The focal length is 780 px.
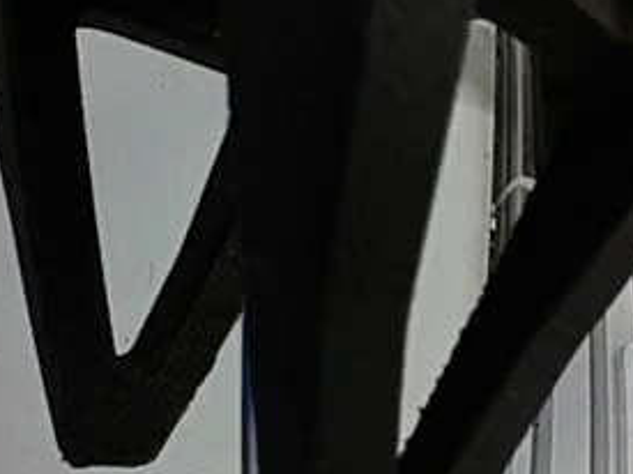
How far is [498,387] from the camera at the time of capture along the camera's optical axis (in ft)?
0.227

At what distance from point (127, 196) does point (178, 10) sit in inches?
9.32

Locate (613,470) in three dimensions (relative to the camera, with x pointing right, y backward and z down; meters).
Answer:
(0.128, -0.311, 0.100)

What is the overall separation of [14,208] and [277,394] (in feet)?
0.186

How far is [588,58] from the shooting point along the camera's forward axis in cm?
7.1

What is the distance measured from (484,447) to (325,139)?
1.46 inches

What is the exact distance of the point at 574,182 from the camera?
75mm

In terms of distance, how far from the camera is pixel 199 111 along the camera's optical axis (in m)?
0.381

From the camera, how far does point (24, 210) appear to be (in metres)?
0.094

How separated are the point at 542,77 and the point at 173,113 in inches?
9.48

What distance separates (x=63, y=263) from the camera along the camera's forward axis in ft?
0.321

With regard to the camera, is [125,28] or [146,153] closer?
[125,28]

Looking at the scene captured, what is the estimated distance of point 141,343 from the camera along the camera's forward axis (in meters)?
0.112

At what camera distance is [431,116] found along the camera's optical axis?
47 mm

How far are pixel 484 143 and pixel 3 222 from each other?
0.262 metres

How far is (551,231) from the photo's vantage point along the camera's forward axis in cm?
7.4

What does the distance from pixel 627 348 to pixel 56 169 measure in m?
0.321

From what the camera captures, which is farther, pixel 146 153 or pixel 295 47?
pixel 146 153

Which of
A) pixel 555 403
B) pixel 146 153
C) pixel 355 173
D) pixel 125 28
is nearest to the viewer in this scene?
pixel 355 173

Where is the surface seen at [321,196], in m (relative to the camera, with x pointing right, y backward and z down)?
(0.000, -0.047, -0.002)

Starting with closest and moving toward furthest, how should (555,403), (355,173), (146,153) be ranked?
(355,173) < (555,403) < (146,153)

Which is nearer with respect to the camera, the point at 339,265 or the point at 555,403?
the point at 339,265

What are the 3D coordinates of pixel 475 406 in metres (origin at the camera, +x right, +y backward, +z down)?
(0.014, -0.069, 0.015)
